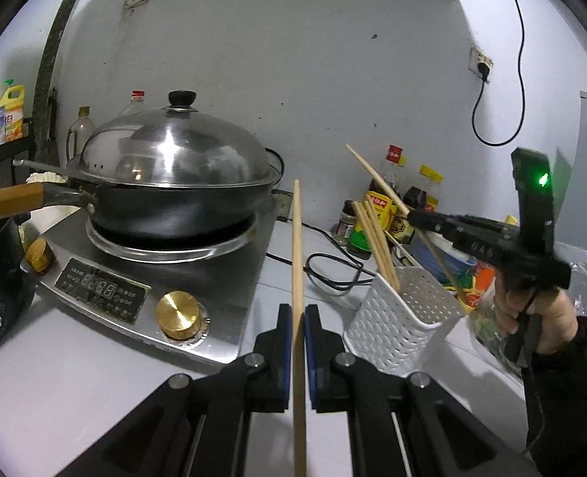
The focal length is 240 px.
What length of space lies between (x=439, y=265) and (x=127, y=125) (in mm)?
556

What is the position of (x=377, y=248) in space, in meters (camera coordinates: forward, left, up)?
(0.259, -0.093, -0.011)

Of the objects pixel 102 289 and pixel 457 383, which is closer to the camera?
pixel 102 289

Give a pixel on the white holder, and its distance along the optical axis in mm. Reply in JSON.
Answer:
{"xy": [401, 319], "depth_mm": 223}

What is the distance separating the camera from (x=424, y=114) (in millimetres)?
507

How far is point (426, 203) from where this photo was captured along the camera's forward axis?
1.835ft

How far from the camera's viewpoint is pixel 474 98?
18.29 inches

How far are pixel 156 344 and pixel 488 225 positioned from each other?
347mm

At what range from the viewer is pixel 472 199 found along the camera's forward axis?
602 mm

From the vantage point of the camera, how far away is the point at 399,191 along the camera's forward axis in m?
0.596

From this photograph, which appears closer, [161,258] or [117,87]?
[161,258]

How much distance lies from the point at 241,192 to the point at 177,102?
0.595ft

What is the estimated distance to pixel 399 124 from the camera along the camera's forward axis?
0.525 meters

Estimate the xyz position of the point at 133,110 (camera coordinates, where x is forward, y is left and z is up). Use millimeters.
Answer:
(420, 374, 304)

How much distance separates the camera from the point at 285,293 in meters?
0.378

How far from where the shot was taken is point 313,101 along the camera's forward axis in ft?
1.676

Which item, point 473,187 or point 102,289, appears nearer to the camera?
point 102,289

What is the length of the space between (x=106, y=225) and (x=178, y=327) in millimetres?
149
